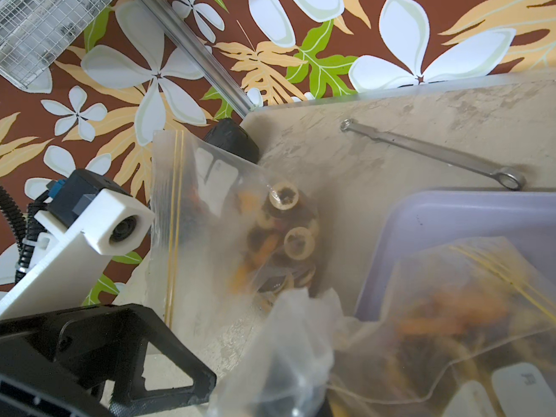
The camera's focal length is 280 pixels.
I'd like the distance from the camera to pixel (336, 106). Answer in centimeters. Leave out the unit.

45.8

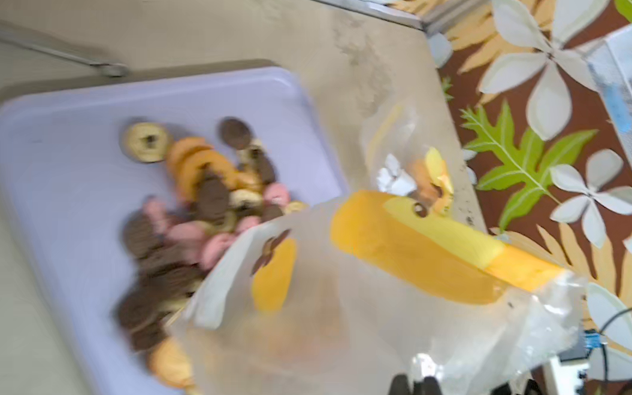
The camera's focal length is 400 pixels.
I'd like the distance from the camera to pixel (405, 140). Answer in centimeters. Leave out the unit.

49.7

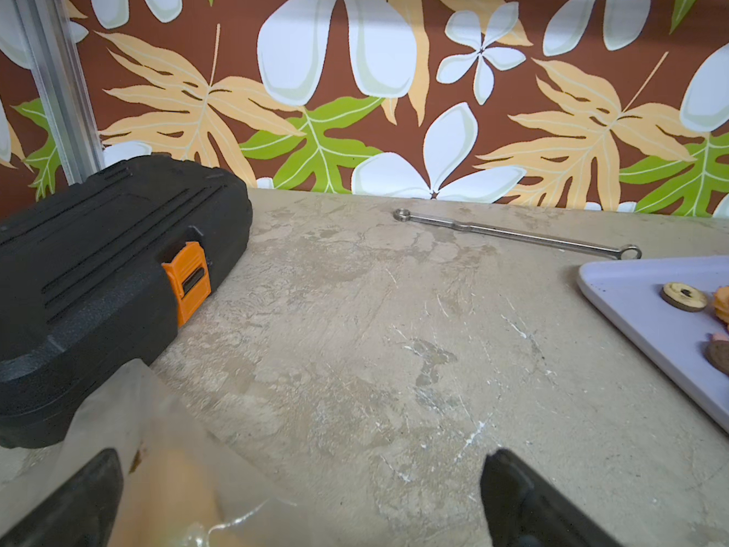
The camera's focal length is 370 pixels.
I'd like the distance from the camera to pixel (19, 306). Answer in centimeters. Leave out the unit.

16.6

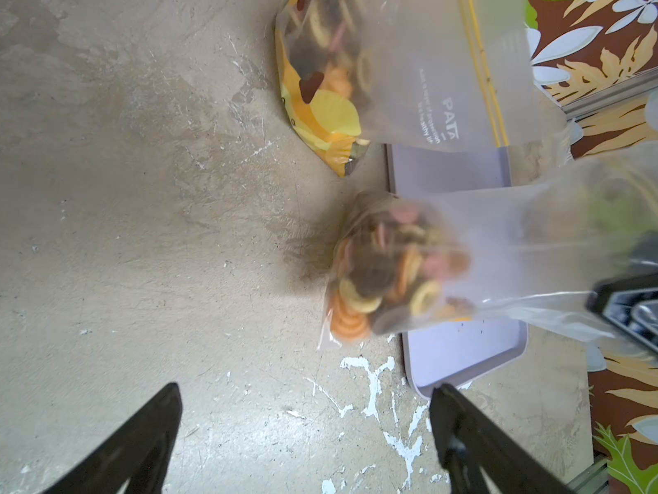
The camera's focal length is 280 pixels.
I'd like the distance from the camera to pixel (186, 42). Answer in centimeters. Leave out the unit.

20.4

